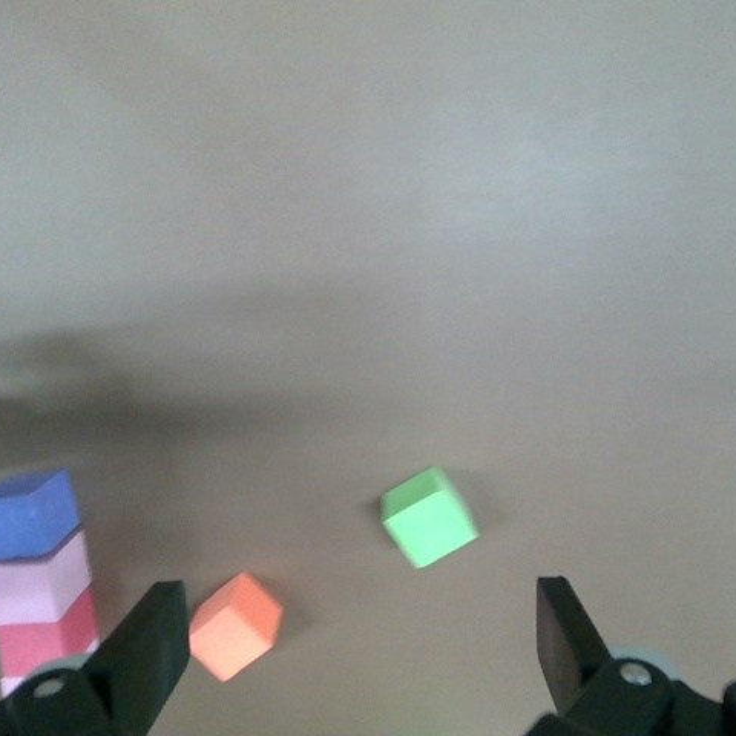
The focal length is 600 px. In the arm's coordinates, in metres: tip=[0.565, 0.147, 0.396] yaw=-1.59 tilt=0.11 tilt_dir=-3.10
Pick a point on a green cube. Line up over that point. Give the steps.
Green cube: pixel (428, 522)
Where the gripper would land: (384, 336)
Error right in the picture ≈ 0.038 m
Error up in the picture ≈ -0.160 m
Picture right, in the arm's axes = (cos(yaw), sin(yaw)) = (cos(-1.59), sin(-1.59)) = (-0.019, -1.000)
Picture up, in the arm's axes = (-sin(yaw), cos(yaw)) = (1.000, -0.019)
Move = error right · picture right + error up · picture up = 0.038 · (-0.019, -1.000) + (-0.160) · (1.000, -0.019) = (-0.161, -0.035) m
Goal = tip + move = (0.565, 0.147) + (-0.161, -0.035) = (0.404, 0.112) m
Length of the move = √((-0.161)² + (-0.035)²) = 0.165 m
Lined up already (within 0.02 m)? 0.165 ≥ 0.02, so no
